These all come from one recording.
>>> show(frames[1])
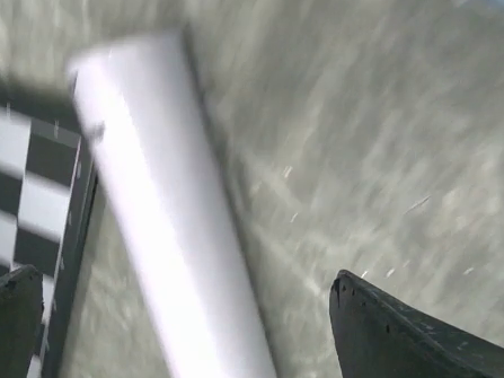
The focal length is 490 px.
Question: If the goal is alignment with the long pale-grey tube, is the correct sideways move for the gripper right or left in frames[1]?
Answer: left

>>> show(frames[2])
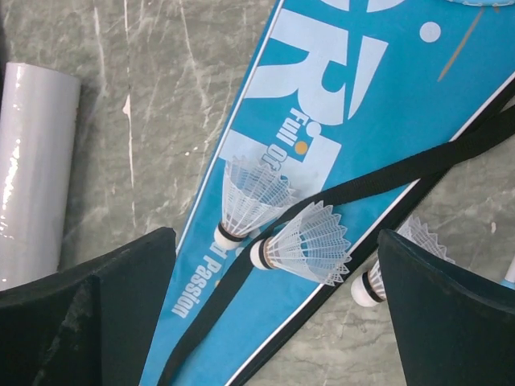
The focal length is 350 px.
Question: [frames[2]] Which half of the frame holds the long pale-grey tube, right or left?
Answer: left

